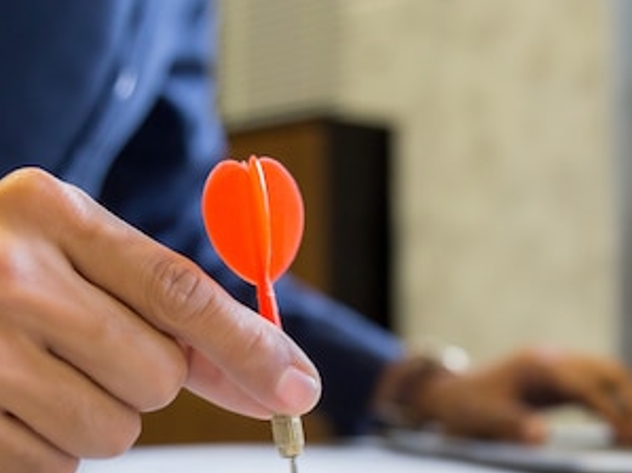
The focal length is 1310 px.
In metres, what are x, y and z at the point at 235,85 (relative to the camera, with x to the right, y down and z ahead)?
(-0.24, -0.46, 4.07)

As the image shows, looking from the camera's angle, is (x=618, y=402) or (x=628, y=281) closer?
(x=618, y=402)

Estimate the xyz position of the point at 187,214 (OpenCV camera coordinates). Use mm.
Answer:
(-156, -26, 1606)

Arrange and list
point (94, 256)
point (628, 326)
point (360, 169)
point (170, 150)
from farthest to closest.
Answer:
point (360, 169)
point (628, 326)
point (170, 150)
point (94, 256)

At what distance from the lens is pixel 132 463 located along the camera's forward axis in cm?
110

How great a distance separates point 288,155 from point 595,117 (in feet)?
2.92

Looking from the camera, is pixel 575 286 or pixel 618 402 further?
pixel 575 286

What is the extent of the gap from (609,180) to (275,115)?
1179mm

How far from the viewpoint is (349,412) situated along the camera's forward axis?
1605 millimetres

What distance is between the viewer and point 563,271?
3.06 m

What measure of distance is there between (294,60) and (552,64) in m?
0.97

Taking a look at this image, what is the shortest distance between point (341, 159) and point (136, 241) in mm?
2877

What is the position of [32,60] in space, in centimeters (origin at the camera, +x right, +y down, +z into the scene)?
(-28, -17, 134)

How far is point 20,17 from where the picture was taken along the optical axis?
1.34 metres

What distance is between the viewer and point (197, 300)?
1.80 ft

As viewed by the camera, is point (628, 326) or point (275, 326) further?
point (628, 326)

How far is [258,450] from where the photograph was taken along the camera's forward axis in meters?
1.29

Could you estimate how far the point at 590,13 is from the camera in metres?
3.02

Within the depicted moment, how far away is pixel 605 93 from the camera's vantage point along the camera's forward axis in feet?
9.78

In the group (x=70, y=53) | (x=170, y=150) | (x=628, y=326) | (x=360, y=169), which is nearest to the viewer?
(x=70, y=53)

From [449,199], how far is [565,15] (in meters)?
0.56

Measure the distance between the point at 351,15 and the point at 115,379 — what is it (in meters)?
3.12

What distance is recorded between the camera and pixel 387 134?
3.52m
